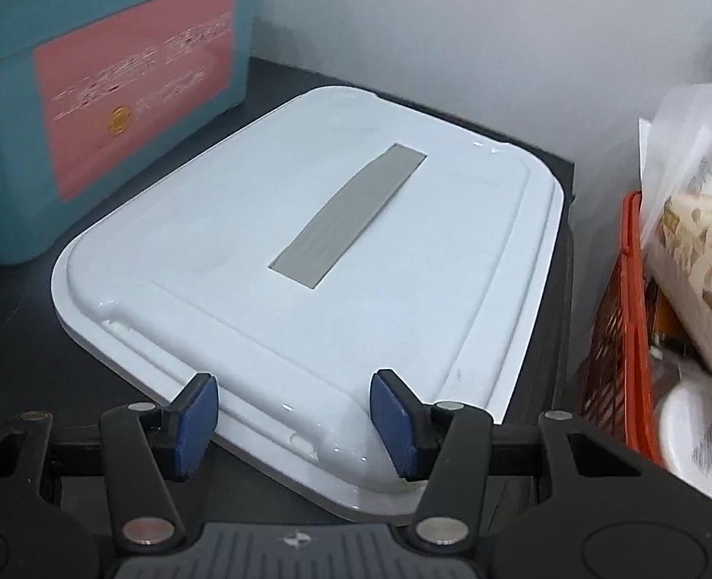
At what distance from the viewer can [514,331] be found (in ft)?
0.646

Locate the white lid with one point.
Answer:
(215, 226)

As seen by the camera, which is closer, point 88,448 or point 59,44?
point 88,448

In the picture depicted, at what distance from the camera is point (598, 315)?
0.298 m

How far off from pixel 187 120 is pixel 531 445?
284 millimetres

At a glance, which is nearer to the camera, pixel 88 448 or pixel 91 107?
pixel 88 448

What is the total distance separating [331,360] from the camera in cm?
16.7

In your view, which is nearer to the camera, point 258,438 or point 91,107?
point 258,438

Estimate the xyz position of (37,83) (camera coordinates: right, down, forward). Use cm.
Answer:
(-13.2, -8.6, 16.5)

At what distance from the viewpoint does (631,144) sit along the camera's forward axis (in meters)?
0.337

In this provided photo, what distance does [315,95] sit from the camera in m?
0.314

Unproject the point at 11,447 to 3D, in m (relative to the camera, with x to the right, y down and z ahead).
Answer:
(-0.061, 0.030, 0.071)

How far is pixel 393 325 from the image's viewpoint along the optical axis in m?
0.181

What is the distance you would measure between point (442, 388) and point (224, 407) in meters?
0.072

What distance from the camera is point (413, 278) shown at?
0.654ft

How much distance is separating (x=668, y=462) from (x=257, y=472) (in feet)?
0.452

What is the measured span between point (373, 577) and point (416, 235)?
7.04 inches

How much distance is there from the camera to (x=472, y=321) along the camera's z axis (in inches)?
7.43
